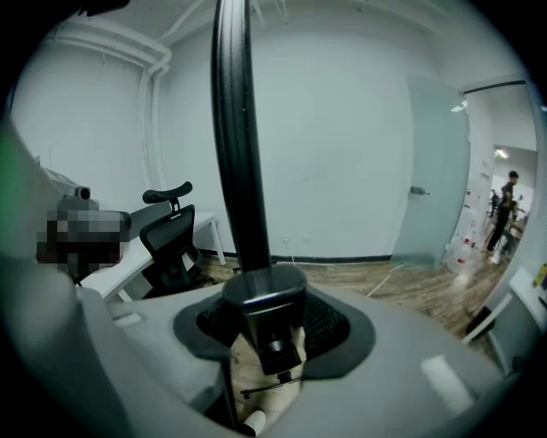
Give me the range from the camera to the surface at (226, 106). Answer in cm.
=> 5.7cm
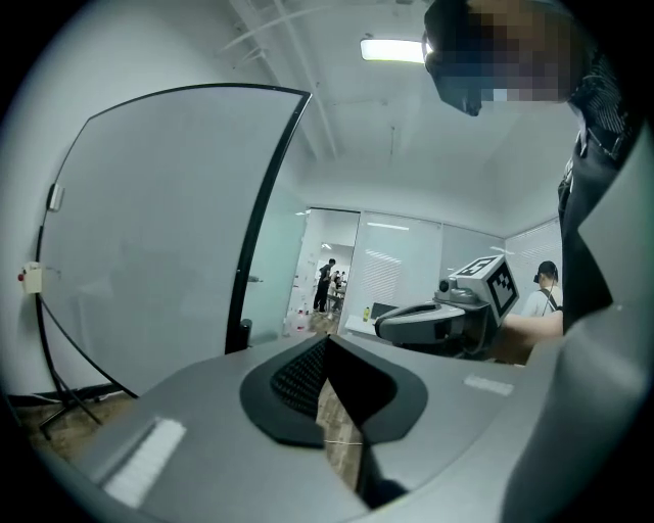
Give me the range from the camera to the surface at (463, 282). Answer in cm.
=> 16.5cm
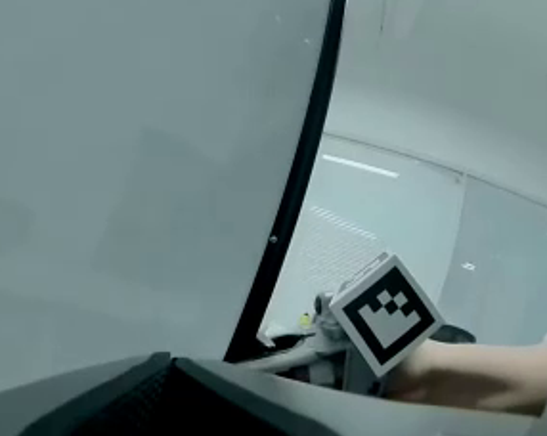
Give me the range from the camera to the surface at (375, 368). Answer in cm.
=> 19.7cm
